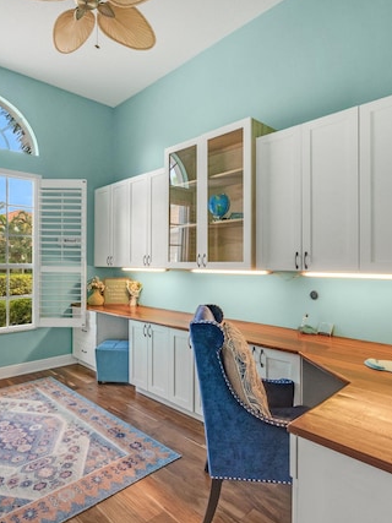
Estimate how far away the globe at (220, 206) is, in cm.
290.0
